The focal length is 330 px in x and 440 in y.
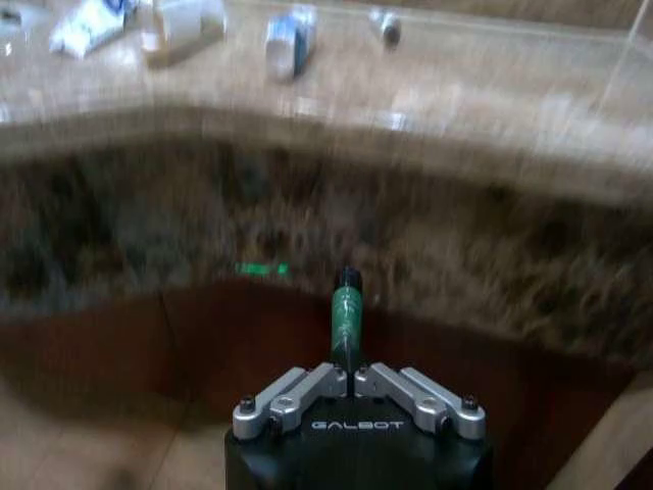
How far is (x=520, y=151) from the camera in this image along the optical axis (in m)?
0.239

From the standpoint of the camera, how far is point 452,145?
24.4 centimetres

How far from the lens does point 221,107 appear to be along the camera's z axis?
0.899 feet

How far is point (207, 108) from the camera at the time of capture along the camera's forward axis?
27.6cm

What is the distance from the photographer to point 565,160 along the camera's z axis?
0.237m

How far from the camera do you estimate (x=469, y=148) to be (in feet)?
0.798

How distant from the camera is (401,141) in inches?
9.74
